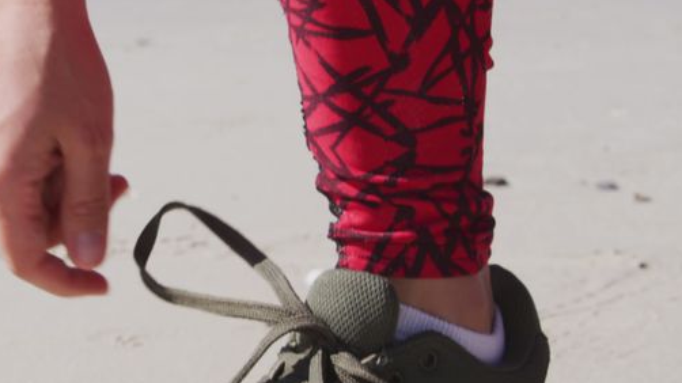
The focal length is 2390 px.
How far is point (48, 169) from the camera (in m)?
0.94
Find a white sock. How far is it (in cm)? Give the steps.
Pixel: (457, 333)
Endpoints: (396, 321), (506, 345)
Size in the image = sqrt((506 - 396)^2 + (345 - 321)^2) = 113 px
Real size ≈ 5.1 cm
Depth = focal length * real size / size in the image = 2390 * 5.1 / 113 = 107.9 cm
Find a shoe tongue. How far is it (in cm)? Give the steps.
Pixel: (356, 308)
Endpoints: (317, 279), (394, 334)
Size in the image = sqrt((394 - 317)^2 + (334 - 279)^2) = 95 px
Real size ≈ 4.2 cm
Depth = focal length * real size / size in the image = 2390 * 4.2 / 95 = 105.7 cm
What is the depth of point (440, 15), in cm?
105.4
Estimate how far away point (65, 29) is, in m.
0.94
